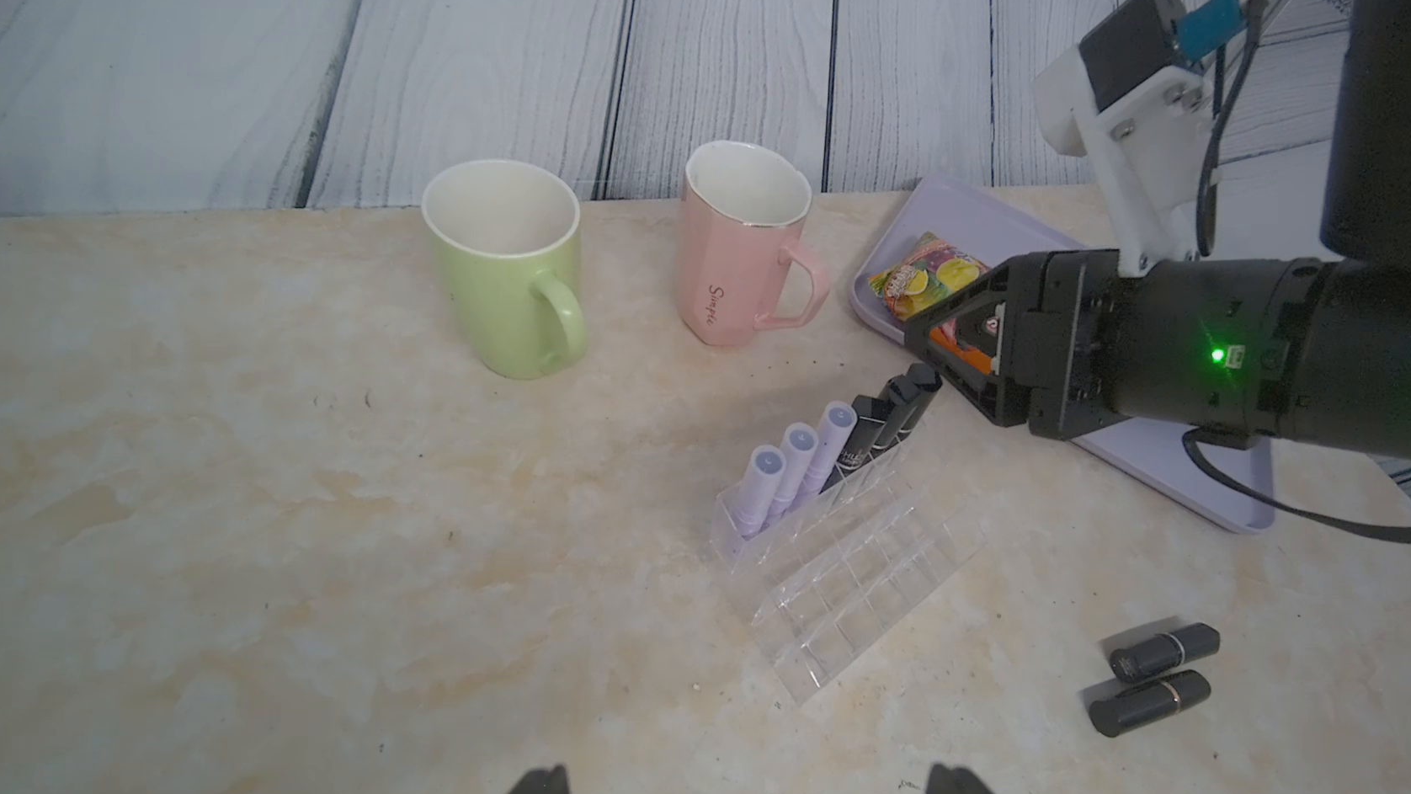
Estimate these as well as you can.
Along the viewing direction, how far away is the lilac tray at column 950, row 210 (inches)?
approx. 23.0in
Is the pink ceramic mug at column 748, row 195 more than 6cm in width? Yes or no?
yes
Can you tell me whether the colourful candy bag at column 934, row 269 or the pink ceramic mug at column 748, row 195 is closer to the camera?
the pink ceramic mug
